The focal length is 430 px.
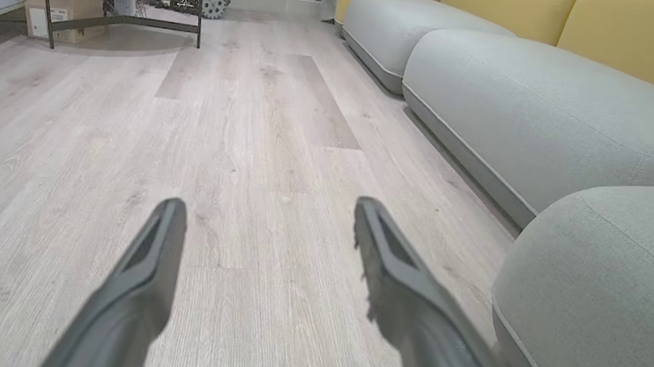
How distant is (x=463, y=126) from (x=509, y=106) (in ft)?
0.620

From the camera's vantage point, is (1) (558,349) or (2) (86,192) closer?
(1) (558,349)

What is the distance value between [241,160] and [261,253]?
40.2cm

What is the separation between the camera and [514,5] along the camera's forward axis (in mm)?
2083

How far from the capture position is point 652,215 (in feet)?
1.847

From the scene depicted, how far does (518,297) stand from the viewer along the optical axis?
65.7 centimetres

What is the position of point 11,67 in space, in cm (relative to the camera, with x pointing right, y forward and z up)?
(-124.4, 153.2, 45.7)

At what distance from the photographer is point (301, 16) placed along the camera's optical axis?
11.512 feet

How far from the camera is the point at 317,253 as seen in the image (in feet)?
3.023

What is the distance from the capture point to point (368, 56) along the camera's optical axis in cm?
218.6

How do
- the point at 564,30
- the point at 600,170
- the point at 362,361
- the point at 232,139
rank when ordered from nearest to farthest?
the point at 362,361
the point at 600,170
the point at 232,139
the point at 564,30

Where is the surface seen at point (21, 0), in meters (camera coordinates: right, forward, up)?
(-1.378, 1.740, 0.829)

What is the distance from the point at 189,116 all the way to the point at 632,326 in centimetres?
127.4

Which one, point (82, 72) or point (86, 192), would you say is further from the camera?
point (82, 72)

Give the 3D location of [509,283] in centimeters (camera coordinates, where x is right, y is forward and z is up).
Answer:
(27.0, 68.2, -15.0)

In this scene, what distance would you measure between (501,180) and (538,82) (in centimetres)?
26.8

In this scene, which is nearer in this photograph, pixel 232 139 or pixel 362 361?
pixel 362 361

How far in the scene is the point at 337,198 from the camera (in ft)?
3.691

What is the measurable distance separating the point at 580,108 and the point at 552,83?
0.521ft

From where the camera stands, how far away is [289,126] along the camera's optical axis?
4.881 ft

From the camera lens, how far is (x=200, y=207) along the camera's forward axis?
3.219ft

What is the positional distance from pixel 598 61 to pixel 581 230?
4.408 feet

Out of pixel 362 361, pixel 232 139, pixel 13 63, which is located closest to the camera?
pixel 362 361
